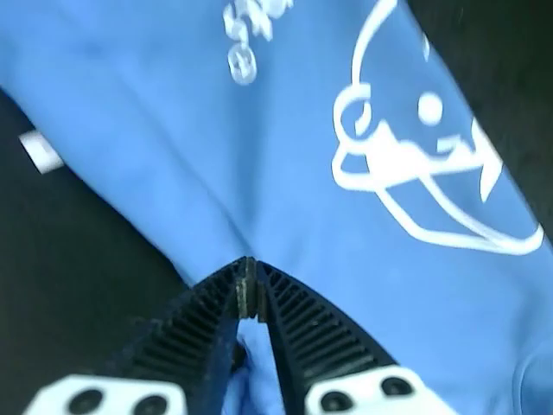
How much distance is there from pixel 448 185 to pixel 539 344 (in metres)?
0.109

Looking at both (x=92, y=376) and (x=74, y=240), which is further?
(x=74, y=240)

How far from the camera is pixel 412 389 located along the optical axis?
77 millimetres

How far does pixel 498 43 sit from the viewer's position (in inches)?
6.96

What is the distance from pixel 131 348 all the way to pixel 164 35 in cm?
14.2

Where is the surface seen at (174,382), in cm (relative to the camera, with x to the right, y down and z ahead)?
(-2.2, 3.5, 7.9)

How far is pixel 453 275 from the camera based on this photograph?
0.670ft

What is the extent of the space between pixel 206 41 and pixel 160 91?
0.102 ft

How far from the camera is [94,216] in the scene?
0.193m

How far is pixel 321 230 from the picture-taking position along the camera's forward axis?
0.199 metres

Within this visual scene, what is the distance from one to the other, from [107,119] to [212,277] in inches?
4.27

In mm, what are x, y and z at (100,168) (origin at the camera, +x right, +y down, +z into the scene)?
(-87, -19, 185)

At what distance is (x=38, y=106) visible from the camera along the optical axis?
6.99 inches

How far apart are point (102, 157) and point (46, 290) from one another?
0.249 feet

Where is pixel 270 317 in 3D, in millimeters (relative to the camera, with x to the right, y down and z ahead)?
(-4, 31, 109)

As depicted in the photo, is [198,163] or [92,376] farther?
[198,163]

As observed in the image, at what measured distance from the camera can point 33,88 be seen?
0.176 m

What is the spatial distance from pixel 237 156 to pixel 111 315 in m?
0.106

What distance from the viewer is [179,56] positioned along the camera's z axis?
7.03 inches

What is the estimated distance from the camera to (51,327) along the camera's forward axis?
20.2 cm

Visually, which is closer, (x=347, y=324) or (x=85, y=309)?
(x=347, y=324)
